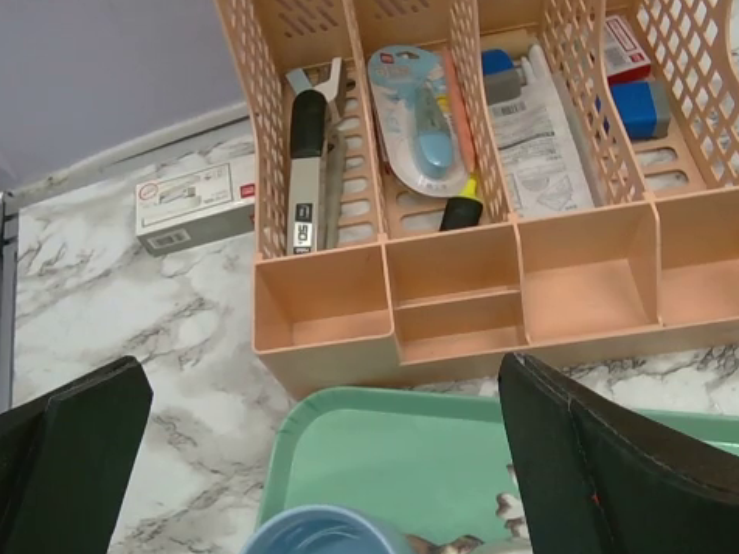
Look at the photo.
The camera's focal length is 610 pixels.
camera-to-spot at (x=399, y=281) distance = 40.9 centimeters
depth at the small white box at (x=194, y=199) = 48.6 centimeters
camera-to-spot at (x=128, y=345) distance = 46.8 centimeters
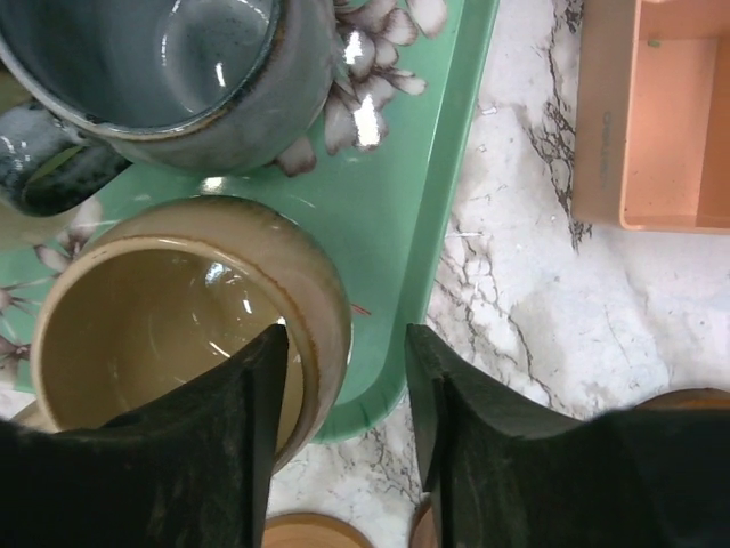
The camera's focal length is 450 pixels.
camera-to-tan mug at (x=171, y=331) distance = 19.2 centimeters
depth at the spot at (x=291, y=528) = 24.2 centimeters
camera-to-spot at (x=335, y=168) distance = 20.6 centimeters
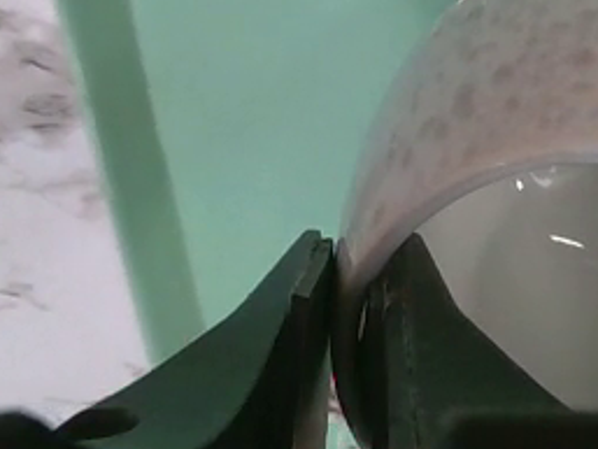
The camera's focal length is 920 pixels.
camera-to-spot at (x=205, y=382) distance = 8.7 centimeters
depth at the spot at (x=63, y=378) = 32.6 centimeters
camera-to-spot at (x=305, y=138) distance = 24.1 centimeters
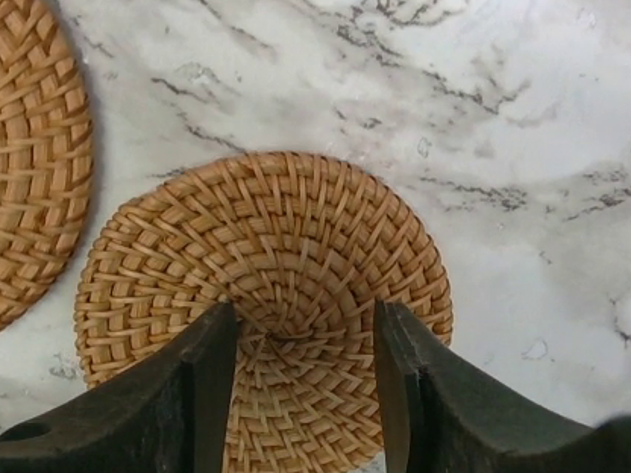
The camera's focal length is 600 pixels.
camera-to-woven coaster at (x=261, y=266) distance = 14.9 centimeters
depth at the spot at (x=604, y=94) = 15.9 centimeters
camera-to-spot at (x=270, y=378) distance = 15.8 centimeters
